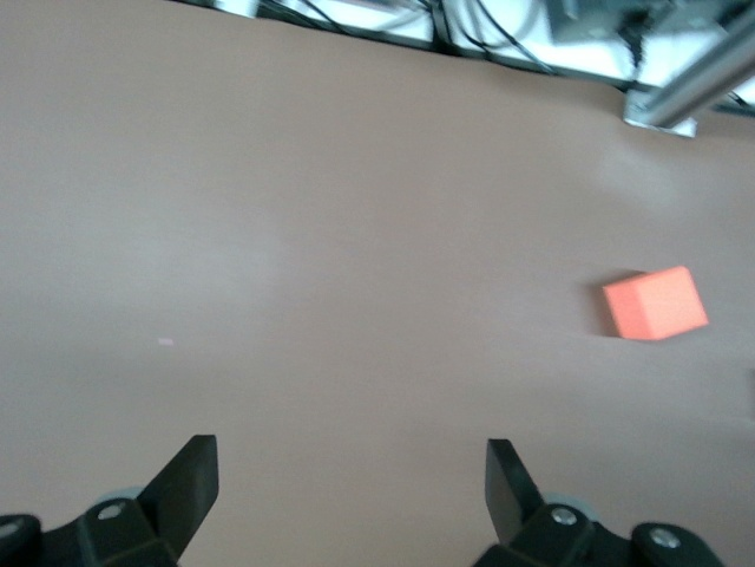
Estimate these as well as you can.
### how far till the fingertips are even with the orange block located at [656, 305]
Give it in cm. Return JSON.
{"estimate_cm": 31.0}

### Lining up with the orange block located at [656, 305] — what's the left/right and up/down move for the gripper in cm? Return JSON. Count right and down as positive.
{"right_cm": 29.6, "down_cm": -1.8}

